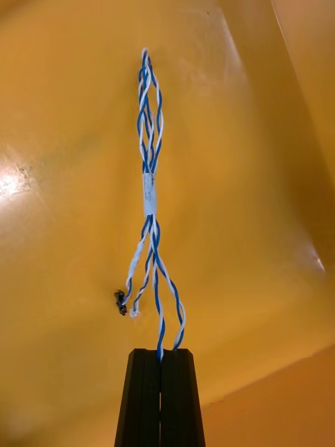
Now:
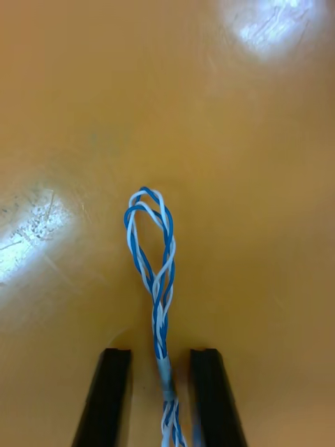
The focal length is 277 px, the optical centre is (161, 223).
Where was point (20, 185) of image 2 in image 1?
[36, 156]
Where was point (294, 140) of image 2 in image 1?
[201, 158]
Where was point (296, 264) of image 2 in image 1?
[194, 229]
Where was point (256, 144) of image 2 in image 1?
[180, 157]
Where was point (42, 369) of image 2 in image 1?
[28, 277]
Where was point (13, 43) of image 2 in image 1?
[48, 72]
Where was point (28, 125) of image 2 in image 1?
[48, 121]
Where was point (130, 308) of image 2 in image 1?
[93, 243]
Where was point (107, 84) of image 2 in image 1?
[100, 107]
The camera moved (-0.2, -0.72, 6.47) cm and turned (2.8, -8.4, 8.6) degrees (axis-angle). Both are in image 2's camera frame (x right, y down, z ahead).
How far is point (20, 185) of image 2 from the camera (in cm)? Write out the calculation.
Same point in image 1: (36, 156)
Lens distortion: small
With the camera's turn undone = (36, 156) rotated by (-2.8, 8.4, -8.6) degrees = (76, 189)
Parallax in x = 76 − 20 = 56 px
Pixels from centre = 76 − 161 = -85 px
Depth = (focal length × move right − pixels from centre × move ahead) / parallax = (277 × (-0.2) − (-85) × 6.47) / 56 = (-55.4 − (-549.95)) / 56 = 494.55 / 56 = 8.8 cm
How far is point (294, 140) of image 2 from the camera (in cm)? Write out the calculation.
Same point in image 1: (201, 158)
Lens distortion: small
With the camera's turn undone = (201, 158) rotated by (-2.8, 8.4, -8.6) degrees = (233, 162)
Parallax in x = 233 − 294 = -61 px
Pixels from centre = 233 − 161 = 72 px
Depth = (focal length × move right − pixels from centre × move ahead) / parallax = (277 × (-0.2) − 72 × 6.47) / (-61) = (-55.4 − 465.84) / (-61) = -521.24 / (-61) = 8.5 cm
